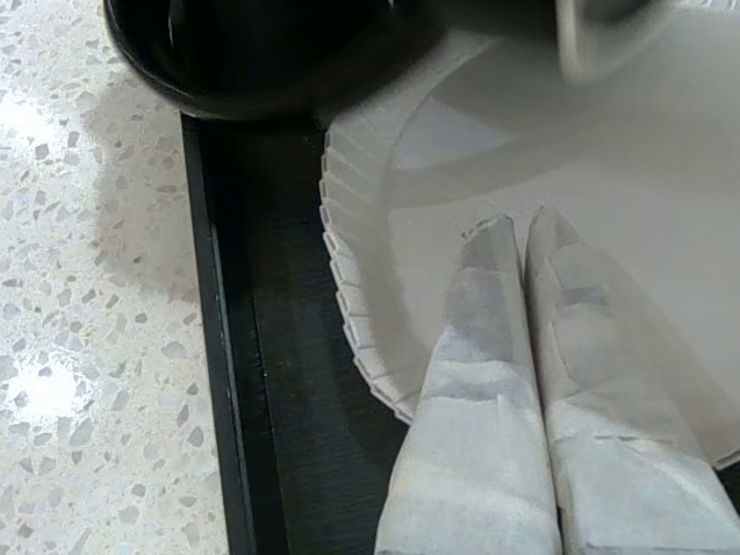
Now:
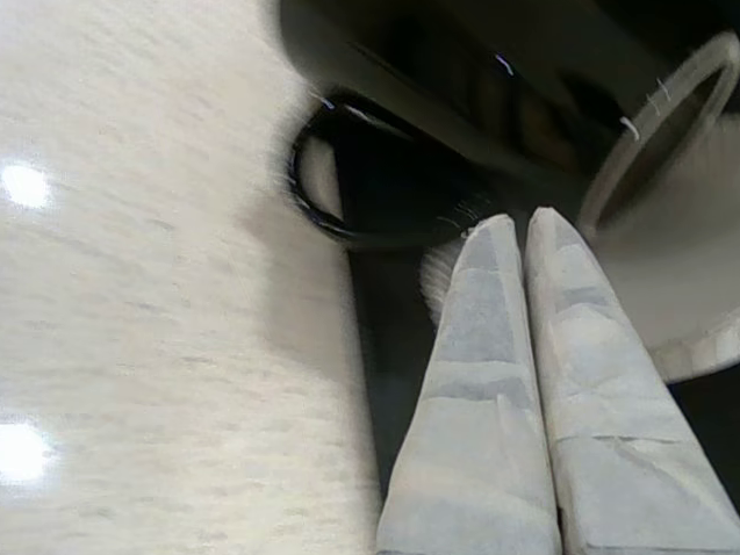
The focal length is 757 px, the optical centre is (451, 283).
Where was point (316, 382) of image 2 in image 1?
[165, 306]
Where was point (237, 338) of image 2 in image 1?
[57, 249]
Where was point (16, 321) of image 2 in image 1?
out of view
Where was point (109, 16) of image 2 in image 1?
out of view
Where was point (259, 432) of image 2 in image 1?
[88, 378]
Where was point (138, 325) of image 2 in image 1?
out of view
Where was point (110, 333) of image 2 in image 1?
out of view
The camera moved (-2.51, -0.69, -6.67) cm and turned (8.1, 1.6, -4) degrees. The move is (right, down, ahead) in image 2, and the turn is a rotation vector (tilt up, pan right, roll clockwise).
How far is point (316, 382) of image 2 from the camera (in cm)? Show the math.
In image 1: (165, 306)
Lens distortion: small
Corrected for the turn = (165, 306) rotated by (-8.1, -1.6, 4) degrees = (132, 394)
Shift in x = 132 - 316 = -184 px
Pixels from centre = 132 - 451 = -319 px
Depth = (focal length · move right - pixels from centre · move ahead) / shift = (757 · (-2.51) - (-319) · (-6.67)) / (-184) = (-1900.07 - 2127.73) / (-184) = -4027.8 / (-184) = 21.9 cm
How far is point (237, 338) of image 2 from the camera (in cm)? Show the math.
In image 1: (57, 249)
Lens distortion: small
Corrected for the turn = (57, 249) rotated by (-8.1, -1.6, 4) degrees = (29, 328)
Shift in x = 29 - 237 = -208 px
Pixels from centre = 29 - 451 = -422 px
Depth = (focal length · move right - pixels from centre · move ahead) / shift = (757 · (-2.51) - (-422) · (-6.67)) / (-208) = (-1900.07 - 2814.74) / (-208) = -4714.81 / (-208) = 22.7 cm
